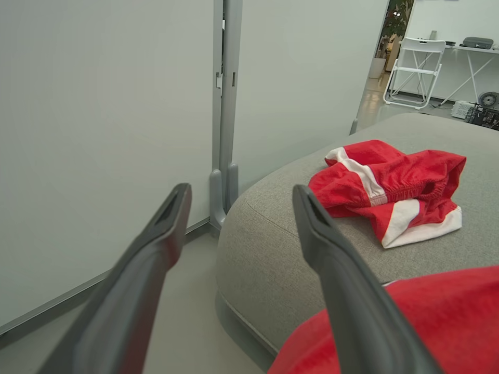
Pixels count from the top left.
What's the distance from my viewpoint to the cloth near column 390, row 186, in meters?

0.322 m.

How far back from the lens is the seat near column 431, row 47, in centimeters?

261.6 cm.

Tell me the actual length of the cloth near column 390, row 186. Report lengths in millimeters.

234 mm.

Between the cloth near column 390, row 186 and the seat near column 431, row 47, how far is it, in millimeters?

3294 mm.

